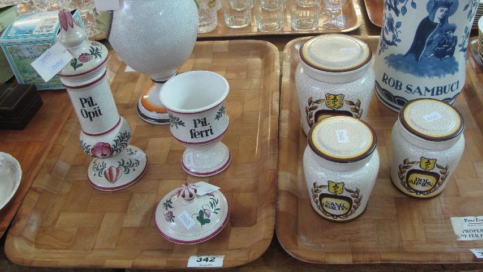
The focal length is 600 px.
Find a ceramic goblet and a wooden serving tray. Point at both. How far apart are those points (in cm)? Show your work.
Ceramic goblet: pixel (198, 119), depth ≈ 78.1 cm
Wooden serving tray: pixel (404, 213), depth ≈ 78.0 cm
Offset across the image ≈ 29.4 cm
Depth offset = 78.1 − 78.0 = 0.1 cm
Total distance = √(offset across the image² + depth offset²) = √(29.4² + 0.1²) = 29.4 cm
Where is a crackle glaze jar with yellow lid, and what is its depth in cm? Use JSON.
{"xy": [341, 167], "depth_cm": 71.1}
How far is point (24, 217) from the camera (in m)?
0.79
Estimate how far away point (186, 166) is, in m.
0.85
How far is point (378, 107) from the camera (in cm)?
94.7
